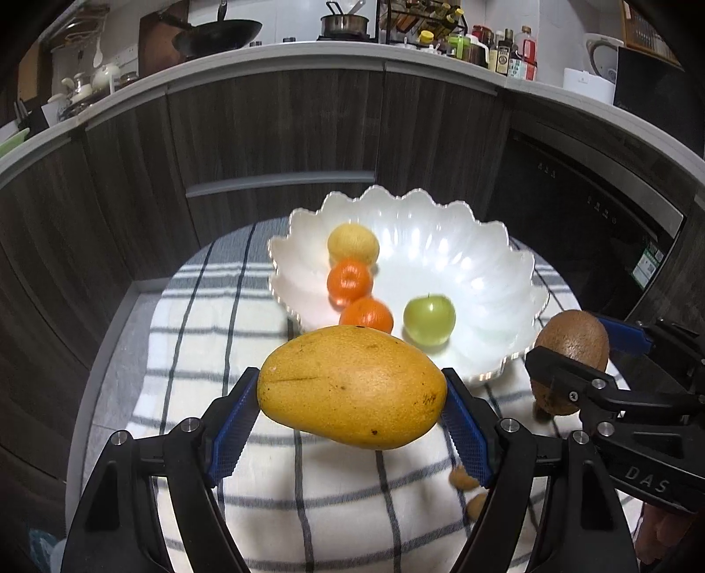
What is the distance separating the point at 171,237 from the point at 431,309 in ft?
2.940

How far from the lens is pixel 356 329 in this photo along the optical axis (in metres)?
0.109

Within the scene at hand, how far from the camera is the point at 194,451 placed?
6.0cm

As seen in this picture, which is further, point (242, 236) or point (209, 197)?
point (209, 197)

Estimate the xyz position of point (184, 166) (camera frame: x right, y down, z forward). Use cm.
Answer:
(-48.0, -38.7, 61.2)

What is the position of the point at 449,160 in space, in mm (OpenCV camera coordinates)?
(306, -423, 710)

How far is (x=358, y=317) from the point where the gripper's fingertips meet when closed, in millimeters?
92

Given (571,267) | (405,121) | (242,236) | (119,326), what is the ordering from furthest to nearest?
(119,326), (405,121), (571,267), (242,236)

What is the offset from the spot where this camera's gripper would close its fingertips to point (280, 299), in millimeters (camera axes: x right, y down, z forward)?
(-53, -35, 74)

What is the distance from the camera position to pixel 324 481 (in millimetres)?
164

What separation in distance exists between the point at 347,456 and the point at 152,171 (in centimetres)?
87.7

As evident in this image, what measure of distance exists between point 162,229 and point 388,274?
0.822 metres

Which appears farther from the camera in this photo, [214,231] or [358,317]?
[214,231]

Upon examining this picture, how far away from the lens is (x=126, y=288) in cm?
81.4

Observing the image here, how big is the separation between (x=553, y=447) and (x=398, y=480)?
14.1 centimetres

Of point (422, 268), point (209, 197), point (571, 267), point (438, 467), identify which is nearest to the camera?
point (438, 467)

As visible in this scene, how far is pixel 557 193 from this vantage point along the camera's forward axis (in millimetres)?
481

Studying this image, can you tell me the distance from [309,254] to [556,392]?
264 mm

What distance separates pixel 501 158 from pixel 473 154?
0.093 m

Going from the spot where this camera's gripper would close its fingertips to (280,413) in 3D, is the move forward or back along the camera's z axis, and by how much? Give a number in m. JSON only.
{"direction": "back", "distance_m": 0.034}

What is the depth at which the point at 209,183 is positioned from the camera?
2.208 feet

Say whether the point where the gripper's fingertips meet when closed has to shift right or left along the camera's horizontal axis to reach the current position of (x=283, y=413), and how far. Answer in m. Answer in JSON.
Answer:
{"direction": "left", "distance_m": 0.025}

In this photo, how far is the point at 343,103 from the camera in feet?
1.874

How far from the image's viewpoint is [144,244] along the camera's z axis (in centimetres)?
75.8

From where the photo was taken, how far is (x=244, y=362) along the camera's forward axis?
232 millimetres

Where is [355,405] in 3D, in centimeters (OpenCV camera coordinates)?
(0.2, 3.6, 8.7)

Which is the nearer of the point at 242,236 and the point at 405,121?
the point at 242,236
